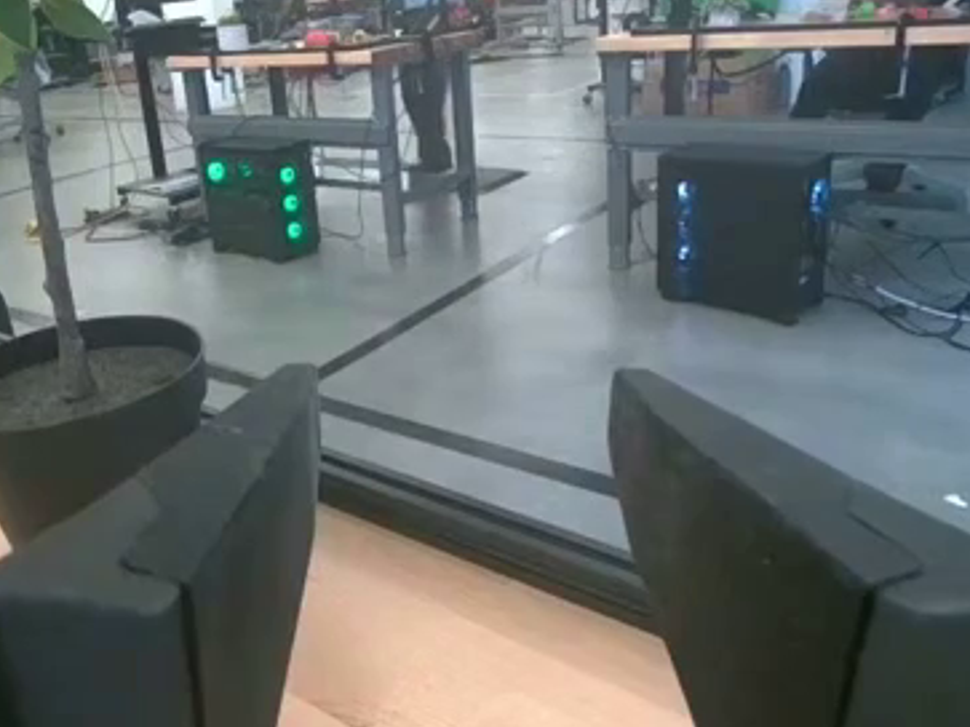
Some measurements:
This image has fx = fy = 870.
Query: Need depth of the dark plant pot at (46, 466) from the camera. [metres] Number only.
Result: 0.333
Query: For the dark plant pot at (46, 466), give the up-or-down offset from the gripper's boresight in the wrist image. [metres] Number only. Positive means down.
Result: 0.129
Query: In which direction and by how much should the end effector translate sideways to align with the dark plant pot at (46, 466) (metres)? Number only. Count left as positive.
Result: 0.144
